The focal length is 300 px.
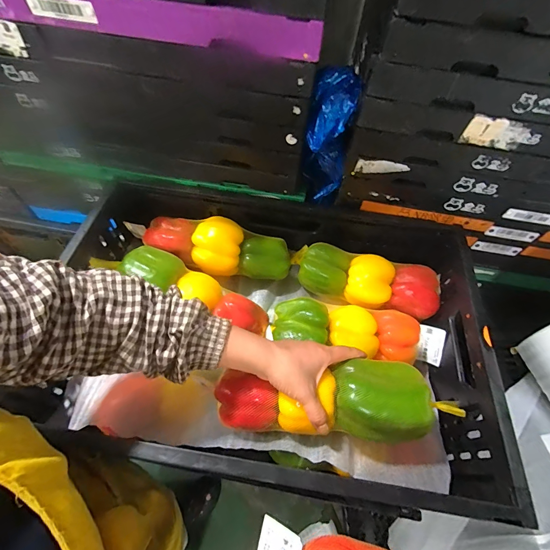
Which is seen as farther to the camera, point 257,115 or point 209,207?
point 209,207

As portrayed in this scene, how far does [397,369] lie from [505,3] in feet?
1.284

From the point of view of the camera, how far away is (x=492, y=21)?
0.299m

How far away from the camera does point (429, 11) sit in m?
0.299

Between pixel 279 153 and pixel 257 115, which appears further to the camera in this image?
pixel 279 153

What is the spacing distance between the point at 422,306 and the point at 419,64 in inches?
13.36

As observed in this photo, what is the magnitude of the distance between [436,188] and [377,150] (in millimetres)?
115

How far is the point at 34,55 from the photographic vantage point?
40.9 cm

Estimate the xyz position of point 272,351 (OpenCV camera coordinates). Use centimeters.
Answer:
(-0.3, 8.6, 34.6)

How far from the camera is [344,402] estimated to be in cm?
36.4

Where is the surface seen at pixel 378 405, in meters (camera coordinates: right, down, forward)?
(0.119, 0.150, 0.350)

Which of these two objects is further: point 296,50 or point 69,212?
point 69,212

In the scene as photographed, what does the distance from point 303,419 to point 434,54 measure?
1.436 feet

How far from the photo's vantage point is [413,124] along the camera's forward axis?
1.272ft

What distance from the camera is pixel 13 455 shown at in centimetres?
20.8

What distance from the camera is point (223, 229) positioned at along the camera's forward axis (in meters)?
0.508

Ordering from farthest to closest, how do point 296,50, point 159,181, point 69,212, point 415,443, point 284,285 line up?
point 69,212 > point 284,285 > point 159,181 > point 415,443 > point 296,50

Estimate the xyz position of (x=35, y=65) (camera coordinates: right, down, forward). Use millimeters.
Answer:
(-329, -287, 418)

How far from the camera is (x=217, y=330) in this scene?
33.2cm

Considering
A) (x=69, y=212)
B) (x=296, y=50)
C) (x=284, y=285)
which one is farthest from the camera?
(x=69, y=212)

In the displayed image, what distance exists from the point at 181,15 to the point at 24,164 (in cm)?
44.6

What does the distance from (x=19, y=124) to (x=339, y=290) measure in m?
0.607

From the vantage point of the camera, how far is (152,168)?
1.713ft
